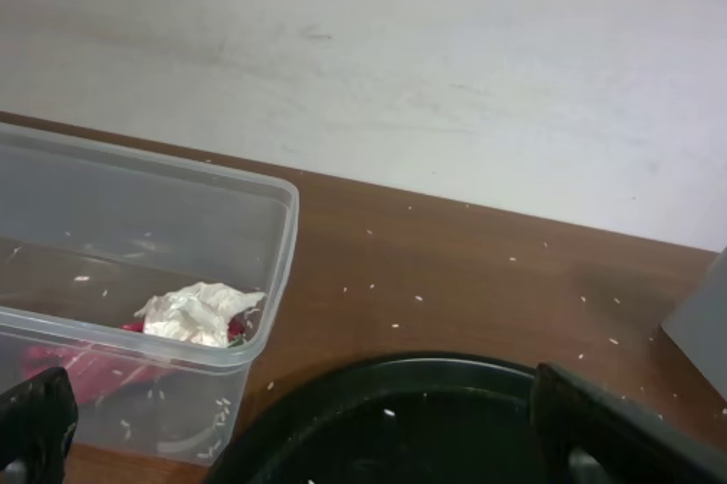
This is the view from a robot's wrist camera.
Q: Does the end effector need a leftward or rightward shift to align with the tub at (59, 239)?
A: Left, that's it.
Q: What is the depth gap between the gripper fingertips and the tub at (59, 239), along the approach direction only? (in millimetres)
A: The tub at (59, 239) is 277 mm ahead.
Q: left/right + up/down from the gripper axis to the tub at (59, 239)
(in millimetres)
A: The gripper should go 208 mm to the left and 112 mm down.
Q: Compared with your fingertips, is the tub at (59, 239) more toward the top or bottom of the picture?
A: The tub at (59, 239) is closer to the top edge than the fingertips.
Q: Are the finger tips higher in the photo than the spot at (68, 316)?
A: No.
